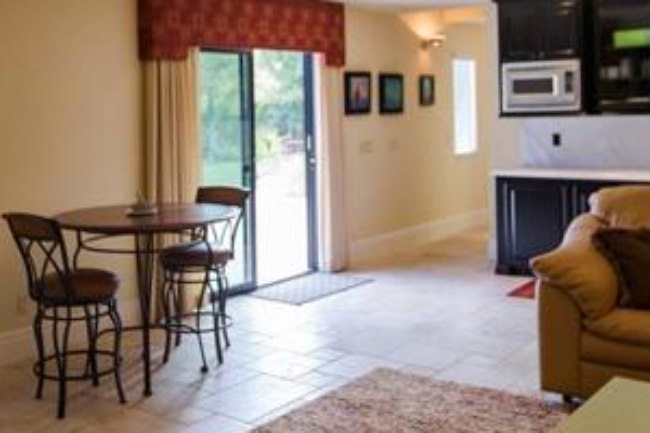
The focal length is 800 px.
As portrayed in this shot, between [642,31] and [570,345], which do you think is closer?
[570,345]

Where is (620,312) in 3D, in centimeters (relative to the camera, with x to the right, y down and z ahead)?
(133, 43, 358)

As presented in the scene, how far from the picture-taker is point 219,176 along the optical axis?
20.3 ft

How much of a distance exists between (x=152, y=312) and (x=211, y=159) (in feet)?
4.22

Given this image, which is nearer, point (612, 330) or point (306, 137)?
point (612, 330)

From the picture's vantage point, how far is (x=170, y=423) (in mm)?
3768

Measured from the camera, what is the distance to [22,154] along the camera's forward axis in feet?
16.0

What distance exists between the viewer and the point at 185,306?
18.6 feet

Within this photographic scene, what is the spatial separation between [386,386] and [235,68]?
10.3ft

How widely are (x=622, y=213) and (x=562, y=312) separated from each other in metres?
0.82

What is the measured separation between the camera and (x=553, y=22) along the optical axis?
21.0 feet

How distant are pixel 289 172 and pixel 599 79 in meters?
2.66

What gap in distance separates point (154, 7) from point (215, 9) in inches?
21.8

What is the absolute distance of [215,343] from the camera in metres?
4.84

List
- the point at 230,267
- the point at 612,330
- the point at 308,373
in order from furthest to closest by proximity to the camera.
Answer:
the point at 230,267 → the point at 308,373 → the point at 612,330

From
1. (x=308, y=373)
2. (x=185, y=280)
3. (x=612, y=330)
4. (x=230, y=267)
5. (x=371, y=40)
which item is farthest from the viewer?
(x=371, y=40)

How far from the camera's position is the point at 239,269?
641cm

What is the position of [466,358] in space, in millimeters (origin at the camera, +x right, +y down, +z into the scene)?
(805, 797, 4541)

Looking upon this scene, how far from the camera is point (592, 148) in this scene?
6.70 meters

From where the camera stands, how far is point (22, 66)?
4.82 meters

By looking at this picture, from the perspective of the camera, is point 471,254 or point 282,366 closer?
point 282,366

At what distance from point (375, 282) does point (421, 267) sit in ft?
2.34

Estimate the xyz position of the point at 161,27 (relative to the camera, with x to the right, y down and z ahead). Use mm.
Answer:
(-1104, -1289, 5451)
